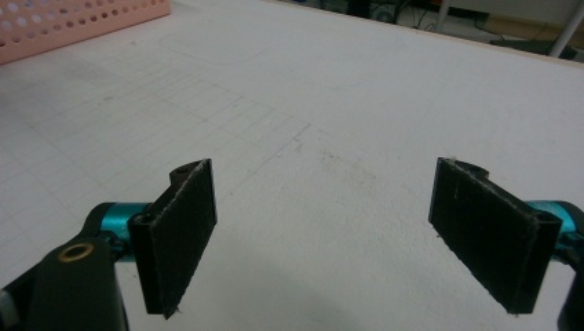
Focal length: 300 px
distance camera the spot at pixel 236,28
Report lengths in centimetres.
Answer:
The camera is 43 centimetres from the spot at pixel 236,28.
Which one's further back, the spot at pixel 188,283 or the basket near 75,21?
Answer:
The basket near 75,21 is further away.
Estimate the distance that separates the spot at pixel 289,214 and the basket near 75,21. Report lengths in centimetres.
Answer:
About 40 centimetres, straight-line.
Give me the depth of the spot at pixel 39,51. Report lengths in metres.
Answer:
The depth is 0.37 metres.
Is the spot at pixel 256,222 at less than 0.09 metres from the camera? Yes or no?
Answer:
no
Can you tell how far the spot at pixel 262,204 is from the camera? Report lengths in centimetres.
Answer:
Roughly 19 centimetres.
